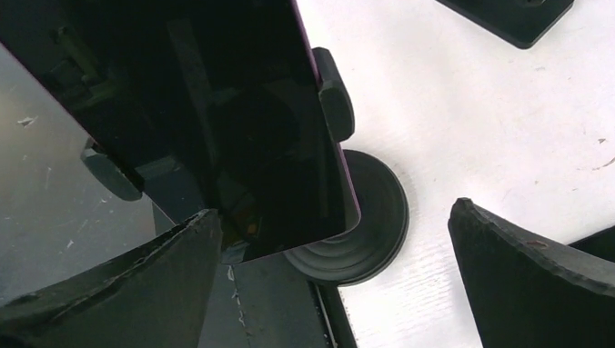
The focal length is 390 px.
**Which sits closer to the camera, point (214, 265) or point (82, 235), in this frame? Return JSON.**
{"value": "point (214, 265)"}

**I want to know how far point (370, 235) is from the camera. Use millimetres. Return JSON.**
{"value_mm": 303}

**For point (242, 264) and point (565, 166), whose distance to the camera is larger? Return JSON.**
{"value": "point (242, 264)"}

